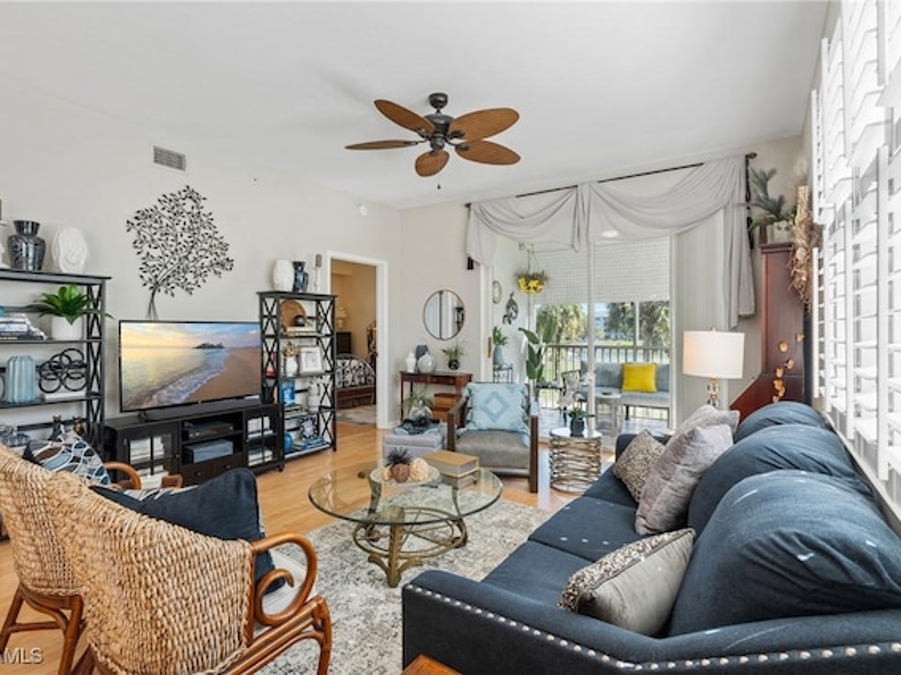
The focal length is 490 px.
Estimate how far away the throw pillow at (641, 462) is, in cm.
257.4
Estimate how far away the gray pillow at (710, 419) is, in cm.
243.6
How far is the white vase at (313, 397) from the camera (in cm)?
525.8
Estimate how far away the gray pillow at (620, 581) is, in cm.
114.9
